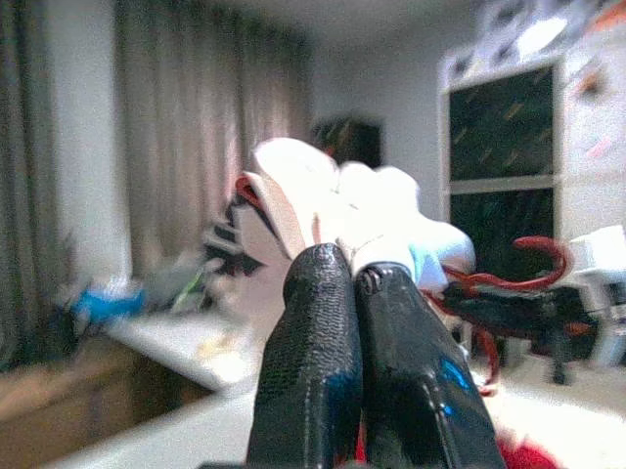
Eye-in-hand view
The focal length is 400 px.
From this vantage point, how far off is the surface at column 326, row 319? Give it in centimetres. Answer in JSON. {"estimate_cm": 6.3}
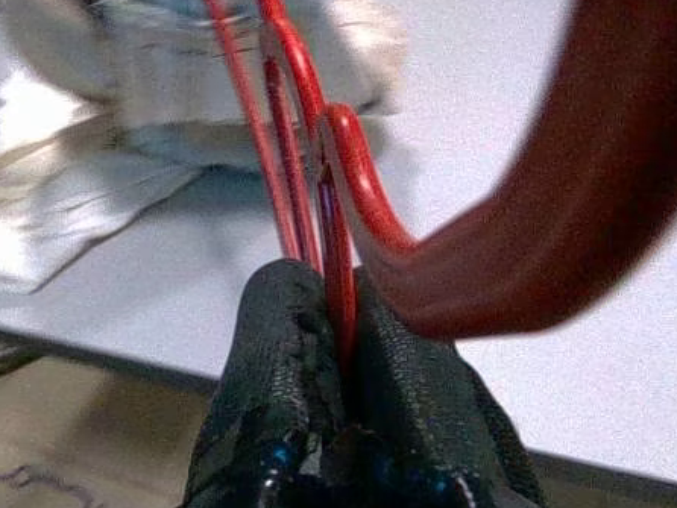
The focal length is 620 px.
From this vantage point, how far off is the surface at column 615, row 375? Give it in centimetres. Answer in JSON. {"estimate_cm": 27.9}
